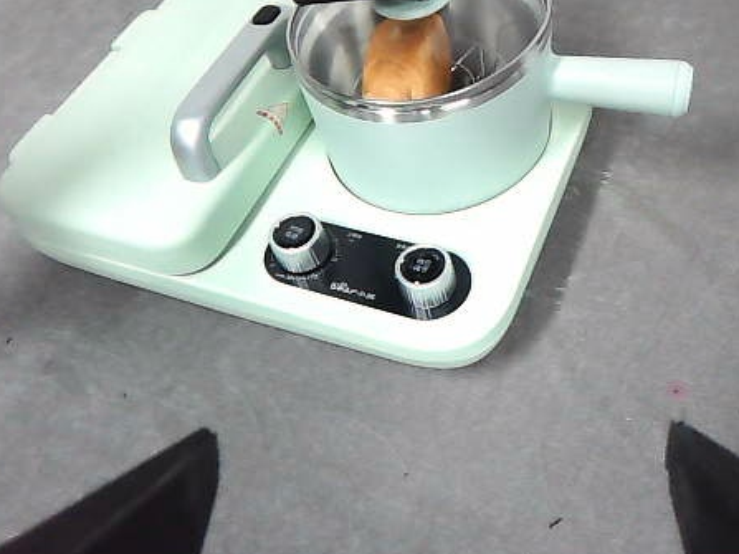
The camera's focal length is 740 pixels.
Along the viewing direction, how far away is the potato located at [409, 57]? Give it in centimetres.
Answer: 42.9 centimetres
Range to the curved silver handle located at [210, 90]? Give it in centimetres.
Answer: 47.1 centimetres
the depth at point [595, 334]? Give it in centimetres.
Answer: 45.3 centimetres
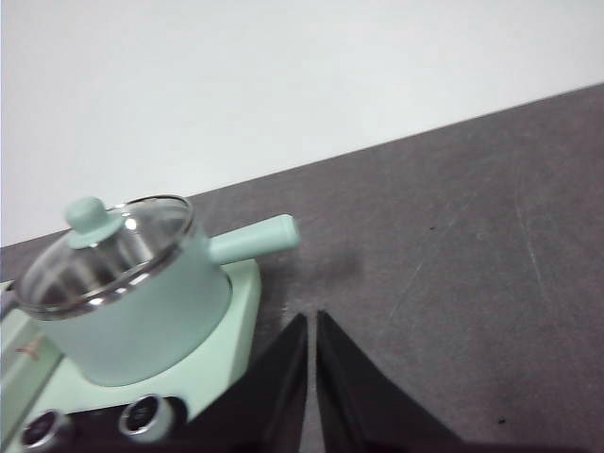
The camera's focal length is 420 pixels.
Along the viewing direction, how far away is the small mint-green steamer located at [142, 308]? Give it in centimetres.
Answer: 32.5 centimetres
Range to point [224, 216]? Give it in centimetres.
Answer: 69.1 centimetres
the depth at point [83, 439]? Give it in centimetres.
Answer: 31.5 centimetres
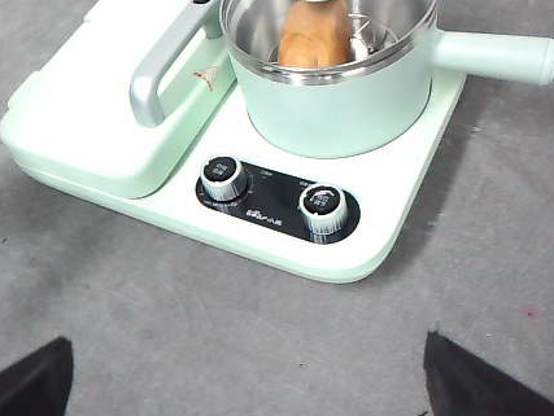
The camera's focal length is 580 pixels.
Along the viewing direction, how far away is the silver handle located at [162, 64]? Give it in centimetres.
Answer: 45.4 centimetres
Range to the orange-brown potato located at [314, 33]? Give it in centimetres.
Answer: 42.2 centimetres
the depth at point [252, 280]? Give it in centimetres.
Answer: 47.1 centimetres
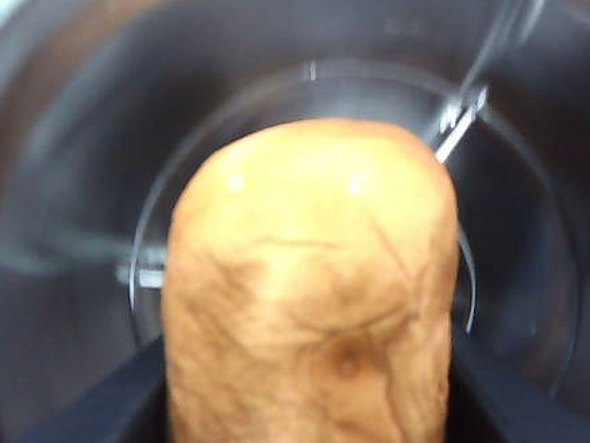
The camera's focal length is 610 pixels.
Along the viewing direction, how far away is the orange-brown potato located at [312, 309]? Give it in centimetres.
Answer: 8.1 centimetres
Range to point [243, 133]? Give it in centimetres.
Answer: 14.7 centimetres
the depth at point [467, 432]? Give it in centimetres.
Answer: 9.2 centimetres
